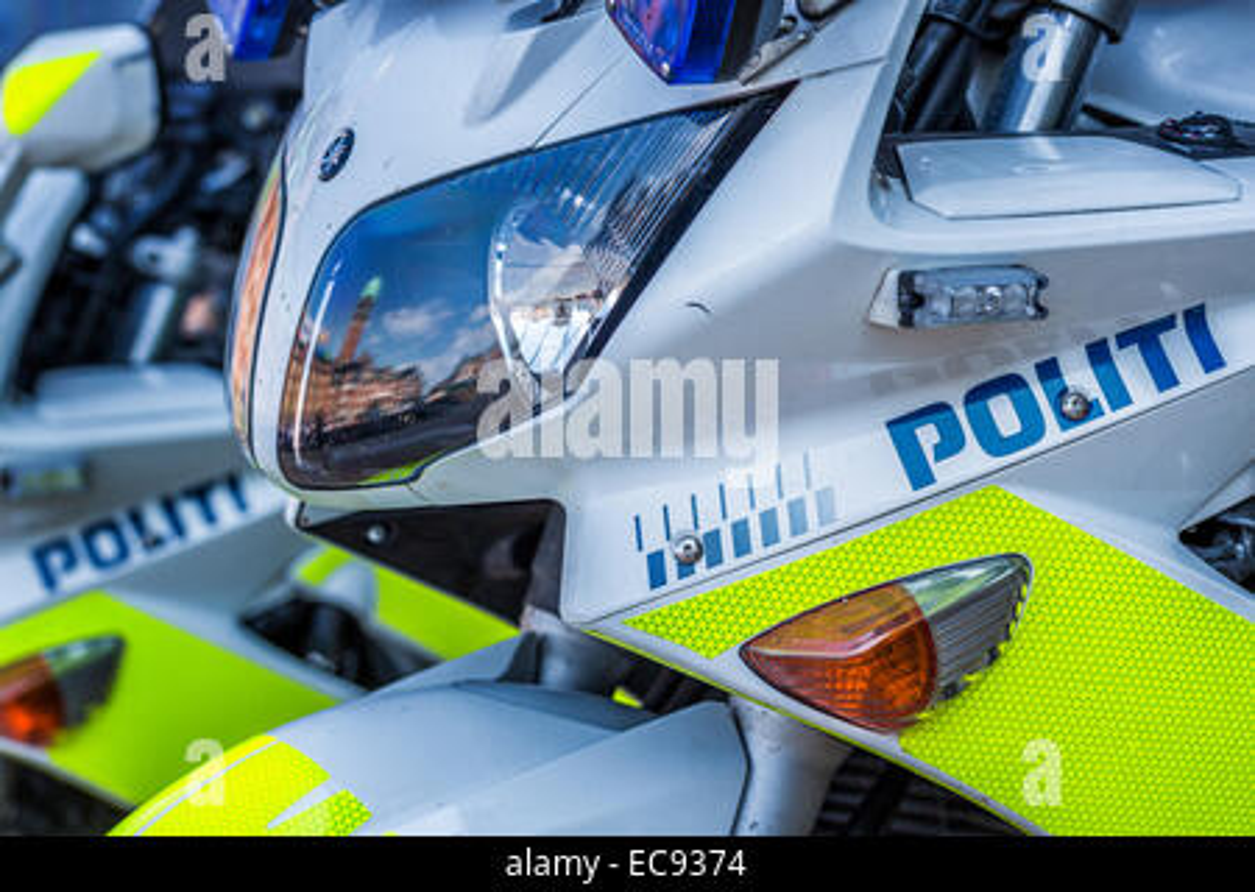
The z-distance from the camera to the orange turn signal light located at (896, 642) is 115.1 cm.
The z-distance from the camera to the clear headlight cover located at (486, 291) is 115.6 cm.
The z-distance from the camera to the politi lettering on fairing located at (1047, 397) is 115.9 cm.
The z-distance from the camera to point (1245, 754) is 120.3 cm.
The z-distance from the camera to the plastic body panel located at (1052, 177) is 116.0 cm.
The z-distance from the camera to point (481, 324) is 115.6 cm.
